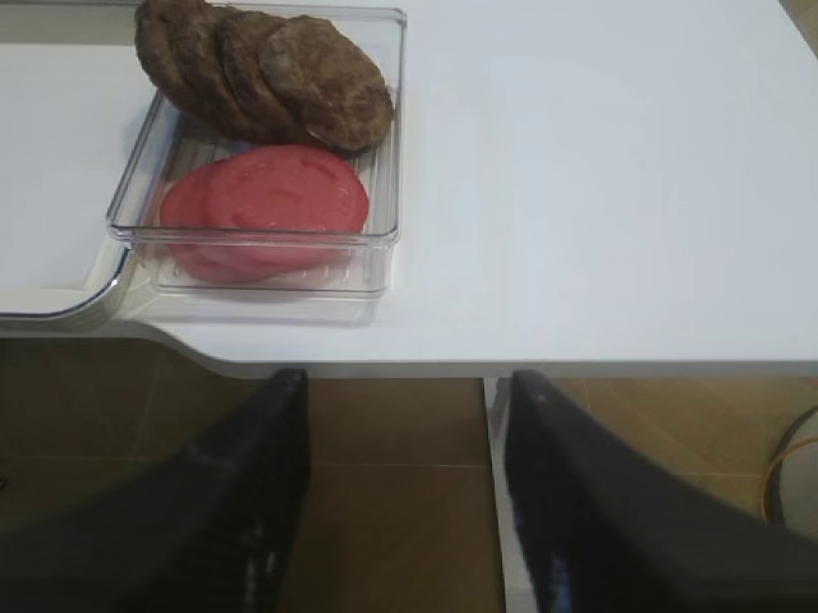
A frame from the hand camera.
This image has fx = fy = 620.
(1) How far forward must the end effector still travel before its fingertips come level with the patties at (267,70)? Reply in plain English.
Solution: In the gripper's forward direction, the gap from the tips to the patties at (267,70) measures 25.0 centimeters.
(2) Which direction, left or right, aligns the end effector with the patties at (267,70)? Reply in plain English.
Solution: To bring the tool in line with the patties at (267,70), nudge it left.
